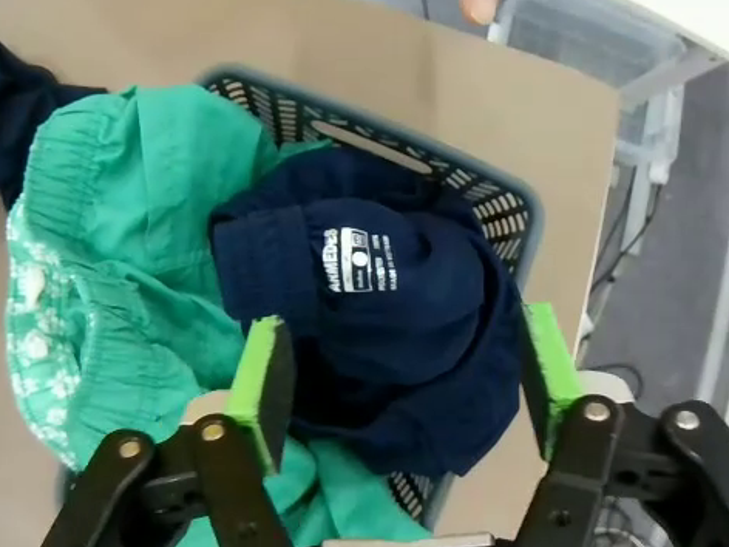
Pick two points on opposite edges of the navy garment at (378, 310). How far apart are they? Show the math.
True size ≈ 20.5 cm
Edges: (293, 158), (467, 470)
Apparent size = √((467 - 293)² + (470 - 158)²) = 357 px
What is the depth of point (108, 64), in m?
0.404
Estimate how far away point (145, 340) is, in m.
0.228
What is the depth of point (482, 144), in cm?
46.2
